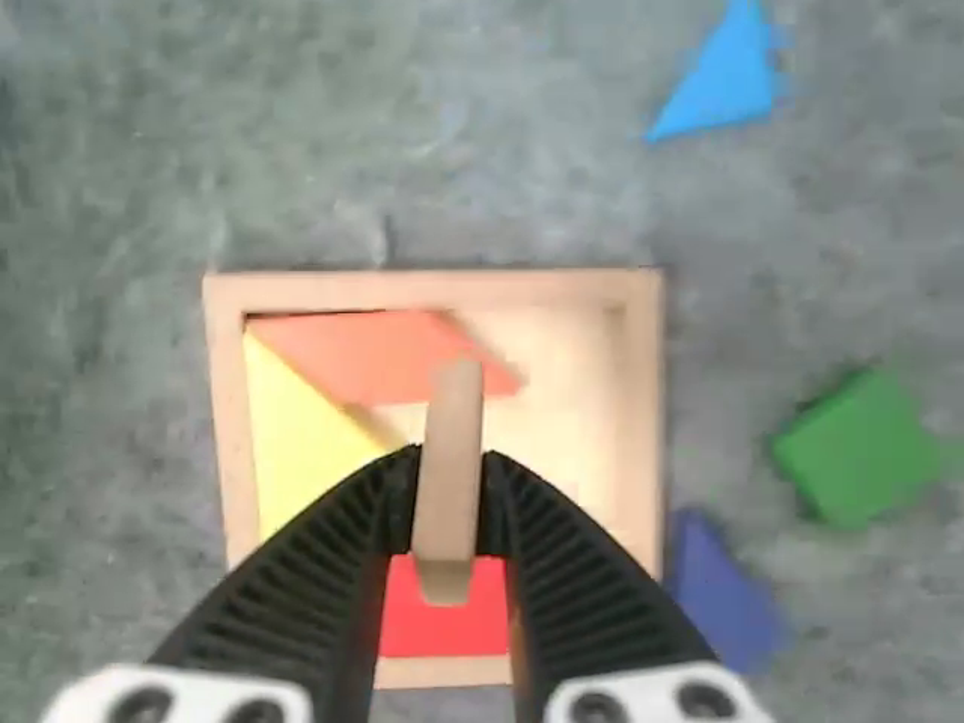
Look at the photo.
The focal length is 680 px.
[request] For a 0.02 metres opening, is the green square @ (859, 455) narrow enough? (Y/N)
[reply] N
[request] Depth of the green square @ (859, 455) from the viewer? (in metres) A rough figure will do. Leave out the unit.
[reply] 0.20
